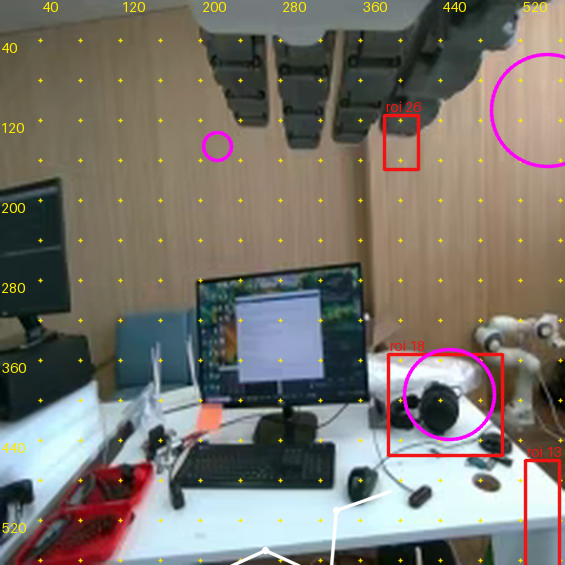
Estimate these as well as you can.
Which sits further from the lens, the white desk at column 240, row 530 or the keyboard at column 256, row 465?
The farther one is the keyboard.

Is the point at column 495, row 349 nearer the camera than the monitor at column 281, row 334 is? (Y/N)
N

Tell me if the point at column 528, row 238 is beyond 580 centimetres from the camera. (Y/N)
N

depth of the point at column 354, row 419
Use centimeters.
Maybe 117 centimetres.

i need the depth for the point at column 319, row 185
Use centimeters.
Estimated at 272 centimetres.

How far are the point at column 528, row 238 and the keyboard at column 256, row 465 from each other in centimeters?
Close to 266 centimetres.

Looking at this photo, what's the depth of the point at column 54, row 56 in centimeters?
Its depth is about 273 centimetres.

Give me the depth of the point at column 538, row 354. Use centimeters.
I'd estimate 273 centimetres.

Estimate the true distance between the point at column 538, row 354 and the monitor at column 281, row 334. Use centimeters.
Approximately 261 centimetres.

